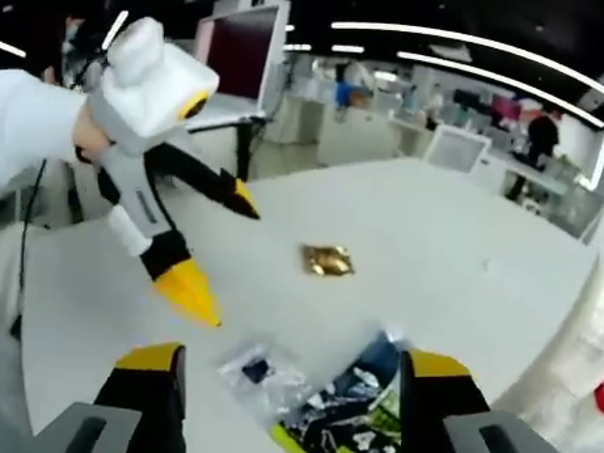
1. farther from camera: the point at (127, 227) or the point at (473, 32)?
the point at (473, 32)
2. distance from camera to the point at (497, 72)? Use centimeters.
279.1 cm
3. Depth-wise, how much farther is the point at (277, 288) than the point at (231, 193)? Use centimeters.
4.3 cm
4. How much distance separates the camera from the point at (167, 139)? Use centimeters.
19.2 cm
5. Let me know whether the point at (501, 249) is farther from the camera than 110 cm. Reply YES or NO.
NO
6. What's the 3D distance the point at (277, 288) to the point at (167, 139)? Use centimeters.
19.1 cm
